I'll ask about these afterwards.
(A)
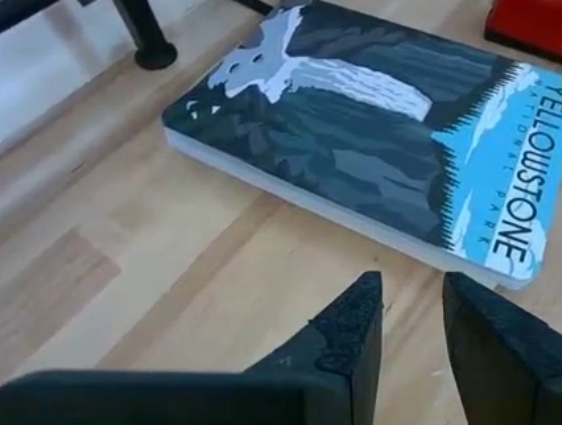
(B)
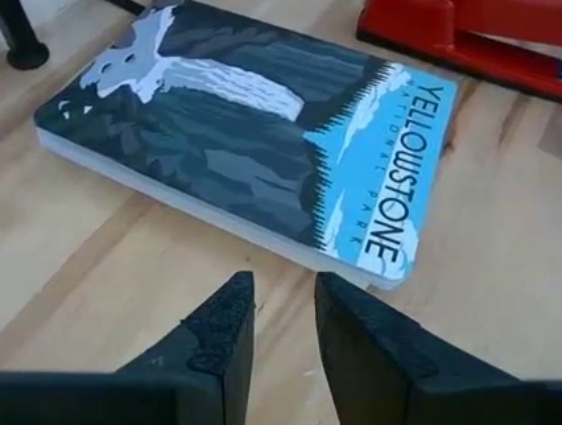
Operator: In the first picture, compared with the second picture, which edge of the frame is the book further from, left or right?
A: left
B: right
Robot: A
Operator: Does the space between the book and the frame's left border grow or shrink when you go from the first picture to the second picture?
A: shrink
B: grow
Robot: A
